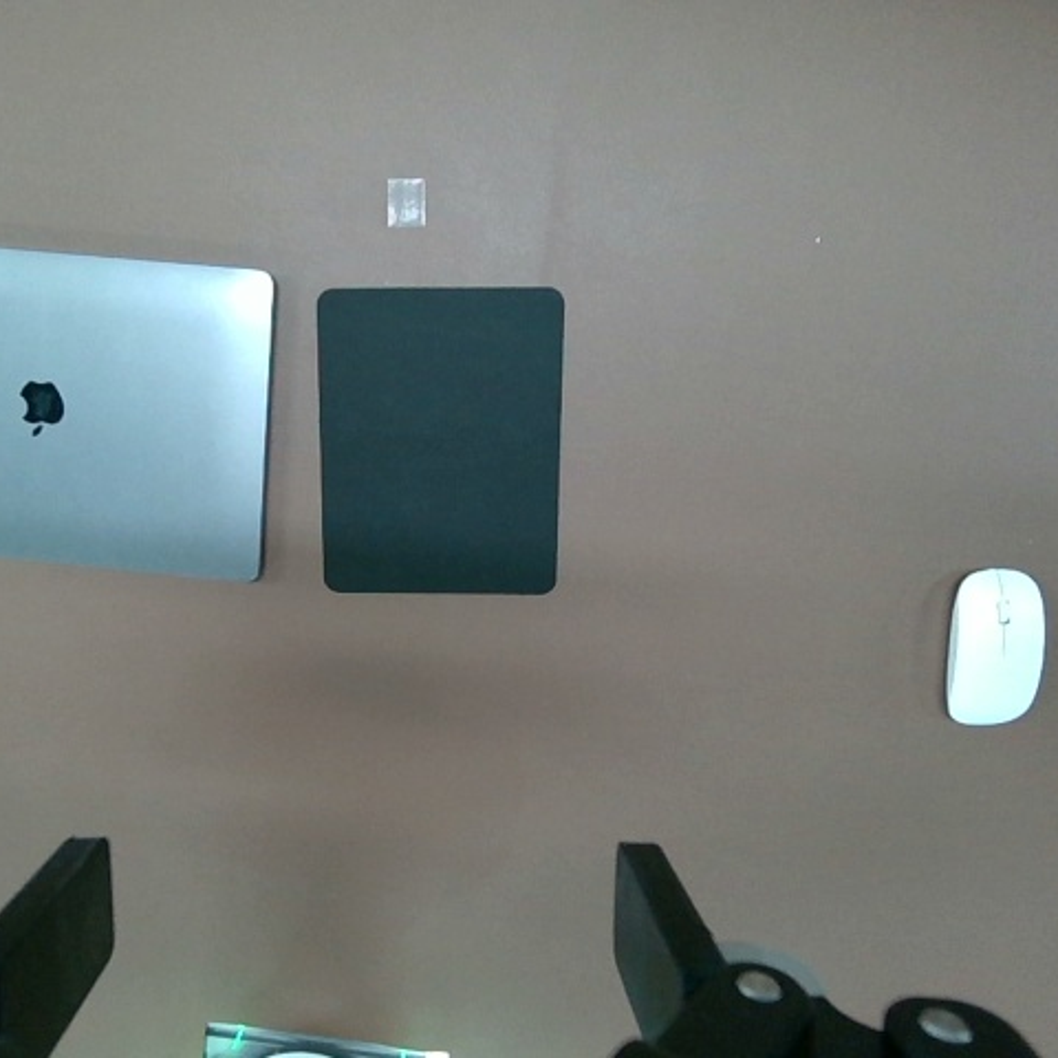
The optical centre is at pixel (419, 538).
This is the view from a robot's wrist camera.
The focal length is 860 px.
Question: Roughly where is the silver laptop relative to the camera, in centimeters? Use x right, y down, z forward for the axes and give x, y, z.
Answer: (-25.6, -9.0, 57.9)

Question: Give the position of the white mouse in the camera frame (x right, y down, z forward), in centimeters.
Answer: (39.0, 5.4, 57.2)

